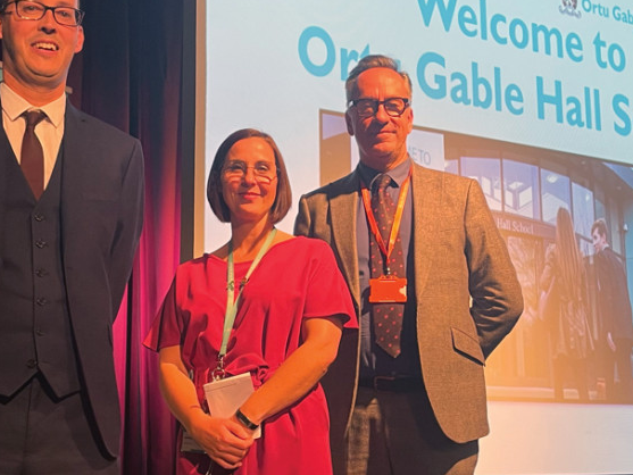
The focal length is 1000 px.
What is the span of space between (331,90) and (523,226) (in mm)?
1035

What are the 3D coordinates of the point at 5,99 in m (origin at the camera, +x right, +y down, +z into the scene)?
(-0.83, -0.37, 2.62)

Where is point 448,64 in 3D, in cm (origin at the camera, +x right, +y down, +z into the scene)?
(53, -70, 406)

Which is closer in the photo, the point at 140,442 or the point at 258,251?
the point at 258,251

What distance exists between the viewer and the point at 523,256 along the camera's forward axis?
413 cm

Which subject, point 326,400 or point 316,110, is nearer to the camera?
point 326,400

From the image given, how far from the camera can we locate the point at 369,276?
3.13 metres

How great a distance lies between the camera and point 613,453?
13.6 ft

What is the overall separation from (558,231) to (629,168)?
539 millimetres

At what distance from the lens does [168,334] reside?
2819 millimetres

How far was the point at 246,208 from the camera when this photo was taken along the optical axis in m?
2.91

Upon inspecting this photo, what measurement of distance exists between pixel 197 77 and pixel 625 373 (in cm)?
221

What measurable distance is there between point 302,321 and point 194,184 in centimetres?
74

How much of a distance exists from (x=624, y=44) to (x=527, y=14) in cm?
56

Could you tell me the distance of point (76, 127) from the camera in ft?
8.57

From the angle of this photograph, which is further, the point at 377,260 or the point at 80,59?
the point at 80,59

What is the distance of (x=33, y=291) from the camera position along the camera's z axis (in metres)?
2.36

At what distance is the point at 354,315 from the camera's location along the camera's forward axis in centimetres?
289

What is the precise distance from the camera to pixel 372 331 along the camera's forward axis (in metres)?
3.08

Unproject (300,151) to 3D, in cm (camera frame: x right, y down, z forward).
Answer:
(-6, -31, 359)

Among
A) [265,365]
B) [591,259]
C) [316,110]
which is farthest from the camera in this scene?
[591,259]

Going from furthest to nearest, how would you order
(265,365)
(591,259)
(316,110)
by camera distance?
(591,259) > (316,110) > (265,365)

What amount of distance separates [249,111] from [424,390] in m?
1.16
